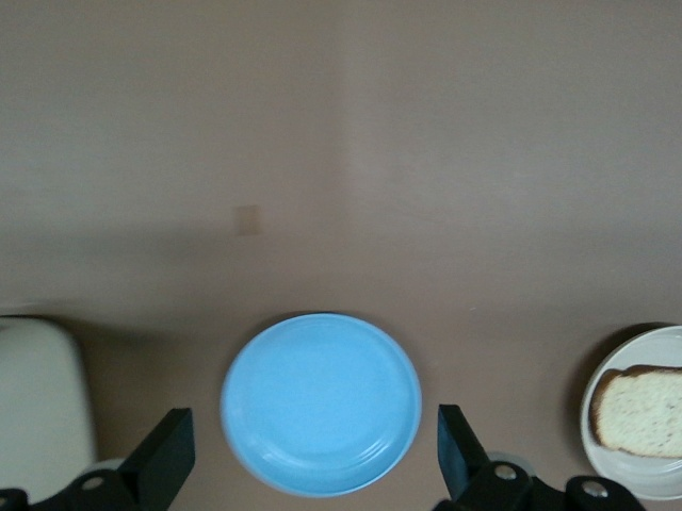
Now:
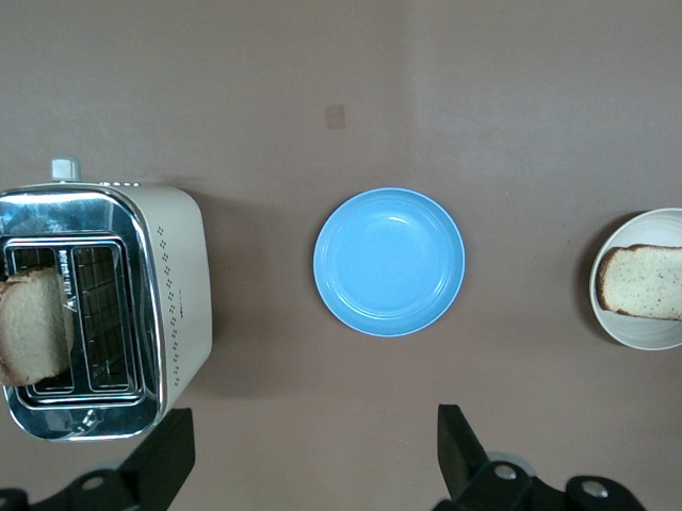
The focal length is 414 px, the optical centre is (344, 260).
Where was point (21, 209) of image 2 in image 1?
out of view
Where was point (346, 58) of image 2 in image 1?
[259, 145]
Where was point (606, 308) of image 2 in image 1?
[604, 446]
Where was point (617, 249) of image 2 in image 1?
[614, 374]
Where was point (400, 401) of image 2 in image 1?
out of view
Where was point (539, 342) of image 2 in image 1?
hidden
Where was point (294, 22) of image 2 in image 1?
[189, 101]
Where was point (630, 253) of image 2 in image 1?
[631, 380]
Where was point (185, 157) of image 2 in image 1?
[54, 274]
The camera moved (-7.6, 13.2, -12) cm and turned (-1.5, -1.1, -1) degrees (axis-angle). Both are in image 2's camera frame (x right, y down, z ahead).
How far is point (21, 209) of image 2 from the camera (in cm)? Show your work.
Match in image 1: out of view, so can't triangulate
Estimated depth ≈ 36.0 cm
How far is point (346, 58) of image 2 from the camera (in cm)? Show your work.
Match in image 1: (259, 145)
Lens distortion: small
Corrected for the turn = (259, 145) rotated by (1.5, 1.1, 1) degrees = (269, 132)
Parallax in x = 269 - 346 = -77 px
Pixels from centre = 269 - 344 = -75 px
Depth = (focal length * move right - pixels from centre * move ahead) / parallax = (414 * (-7.6) - (-75) * (-12)) / (-77) = (-3146.4 - 900) / (-77) = -4046.4 / (-77) = 52.6 cm
